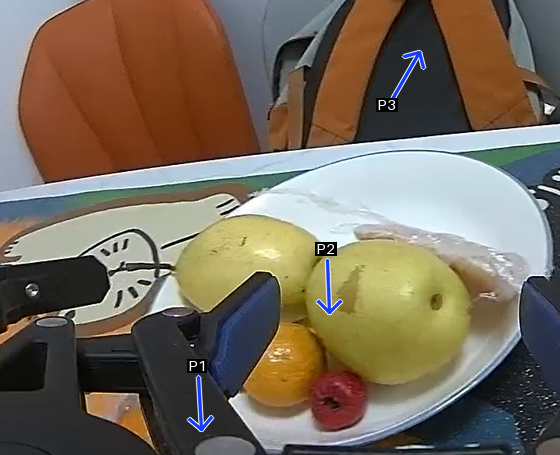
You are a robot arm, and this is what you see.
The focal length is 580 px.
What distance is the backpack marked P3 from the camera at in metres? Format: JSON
{"value_m": 0.632}
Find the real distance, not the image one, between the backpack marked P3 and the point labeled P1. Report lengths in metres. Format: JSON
{"value_m": 0.631}
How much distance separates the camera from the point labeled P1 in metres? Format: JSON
{"value_m": 0.068}
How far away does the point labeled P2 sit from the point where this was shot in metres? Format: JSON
{"value_m": 0.228}
